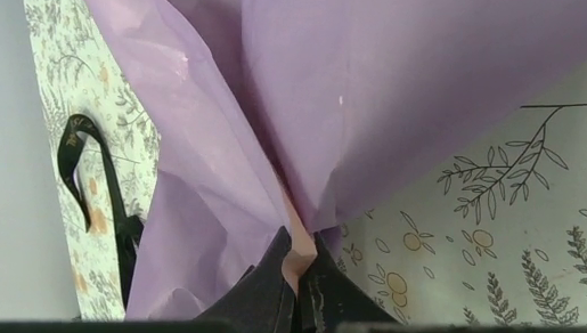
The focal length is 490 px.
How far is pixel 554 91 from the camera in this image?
0.502 ft

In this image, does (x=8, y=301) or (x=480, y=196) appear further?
(x=8, y=301)

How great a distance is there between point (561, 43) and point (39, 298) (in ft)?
2.51

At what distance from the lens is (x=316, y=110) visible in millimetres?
132

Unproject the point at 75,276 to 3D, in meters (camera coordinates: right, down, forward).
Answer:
(-0.300, 0.152, 0.680)

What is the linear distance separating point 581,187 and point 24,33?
2.191 feet

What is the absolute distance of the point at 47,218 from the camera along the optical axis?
697 millimetres

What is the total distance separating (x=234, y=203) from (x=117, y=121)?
0.975 ft

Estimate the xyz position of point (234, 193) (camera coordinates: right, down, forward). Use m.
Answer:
(-0.020, 0.009, 0.165)

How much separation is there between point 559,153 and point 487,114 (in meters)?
0.04

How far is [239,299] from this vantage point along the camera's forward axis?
8.8 cm

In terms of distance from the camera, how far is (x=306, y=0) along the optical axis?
129 millimetres

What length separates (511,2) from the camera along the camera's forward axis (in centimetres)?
12.0

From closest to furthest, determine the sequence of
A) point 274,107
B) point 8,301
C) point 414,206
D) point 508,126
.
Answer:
1. point 274,107
2. point 508,126
3. point 414,206
4. point 8,301

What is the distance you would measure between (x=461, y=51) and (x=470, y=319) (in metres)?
0.12

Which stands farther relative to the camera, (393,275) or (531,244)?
(393,275)

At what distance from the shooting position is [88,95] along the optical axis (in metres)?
0.48

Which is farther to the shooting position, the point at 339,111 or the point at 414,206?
the point at 414,206

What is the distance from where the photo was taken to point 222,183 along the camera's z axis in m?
0.17

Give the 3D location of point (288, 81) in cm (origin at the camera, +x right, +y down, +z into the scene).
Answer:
(-0.1, -2.4, 13.8)

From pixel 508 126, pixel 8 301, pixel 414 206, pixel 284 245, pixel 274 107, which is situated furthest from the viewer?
pixel 8 301

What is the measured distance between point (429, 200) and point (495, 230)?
29mm

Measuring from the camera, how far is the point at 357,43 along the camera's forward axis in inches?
4.82
